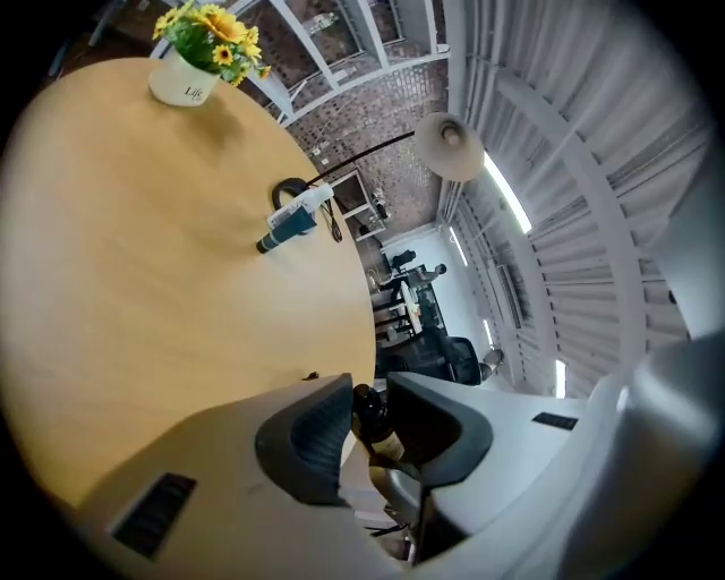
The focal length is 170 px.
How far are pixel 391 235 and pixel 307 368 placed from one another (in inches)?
203.11

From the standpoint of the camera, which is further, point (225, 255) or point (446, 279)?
point (446, 279)

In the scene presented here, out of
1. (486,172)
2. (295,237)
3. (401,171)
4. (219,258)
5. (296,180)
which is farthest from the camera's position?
(401,171)

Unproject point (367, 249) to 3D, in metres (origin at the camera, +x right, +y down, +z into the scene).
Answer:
(0.051, -0.919, 4.442)

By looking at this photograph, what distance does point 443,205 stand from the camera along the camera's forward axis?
4.622 metres

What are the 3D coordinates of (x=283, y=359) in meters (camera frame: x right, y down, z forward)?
(-0.130, 0.120, 0.245)

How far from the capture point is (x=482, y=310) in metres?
4.305

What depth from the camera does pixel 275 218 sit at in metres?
0.298

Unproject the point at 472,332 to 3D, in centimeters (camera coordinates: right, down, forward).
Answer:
(305.7, 136.9, 432.8)

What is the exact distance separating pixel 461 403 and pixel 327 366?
0.327 metres

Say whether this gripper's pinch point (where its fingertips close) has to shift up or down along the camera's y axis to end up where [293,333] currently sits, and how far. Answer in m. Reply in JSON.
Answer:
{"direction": "down", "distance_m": 0.035}

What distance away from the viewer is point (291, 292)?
319mm

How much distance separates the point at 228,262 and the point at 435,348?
3.293 feet

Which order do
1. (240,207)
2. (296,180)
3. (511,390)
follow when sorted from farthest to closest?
(511,390)
(296,180)
(240,207)

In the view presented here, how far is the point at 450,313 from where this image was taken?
14.782ft

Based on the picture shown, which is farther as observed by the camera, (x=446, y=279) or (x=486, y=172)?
(x=446, y=279)

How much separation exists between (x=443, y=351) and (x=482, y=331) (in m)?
4.575

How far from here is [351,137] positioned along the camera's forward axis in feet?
6.434

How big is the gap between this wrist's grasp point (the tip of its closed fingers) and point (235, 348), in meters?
0.190

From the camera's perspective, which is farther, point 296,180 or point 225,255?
point 296,180

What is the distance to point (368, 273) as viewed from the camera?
13.005ft

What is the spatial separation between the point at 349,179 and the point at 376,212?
0.853m

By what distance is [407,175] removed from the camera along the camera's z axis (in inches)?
122.77

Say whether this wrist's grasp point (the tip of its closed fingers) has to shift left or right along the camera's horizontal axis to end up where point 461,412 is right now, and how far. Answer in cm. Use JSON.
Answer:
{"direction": "right", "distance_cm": 3.3}

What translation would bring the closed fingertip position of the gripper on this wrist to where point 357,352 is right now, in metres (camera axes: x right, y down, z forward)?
(-0.032, 0.147, 0.371)

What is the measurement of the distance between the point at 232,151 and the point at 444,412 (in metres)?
0.486

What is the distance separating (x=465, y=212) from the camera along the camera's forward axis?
393.0 cm
